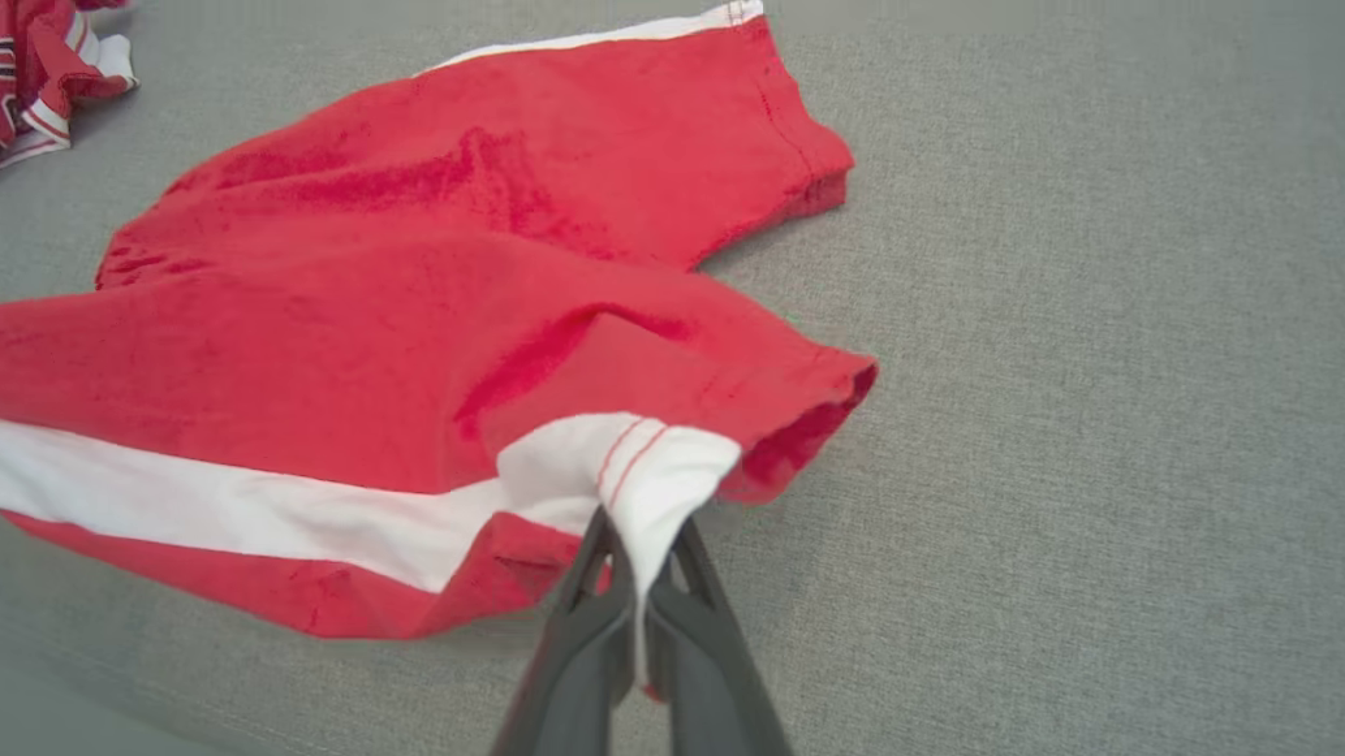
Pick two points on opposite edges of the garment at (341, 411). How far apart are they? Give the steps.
Physical size ≈ 32.0 cm
Edges: (55, 542), (844, 181)
Apparent size = √((844 − 55)² + (542 − 181)²) = 868 px
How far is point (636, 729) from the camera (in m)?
0.234
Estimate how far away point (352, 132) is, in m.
0.302
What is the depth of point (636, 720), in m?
0.234
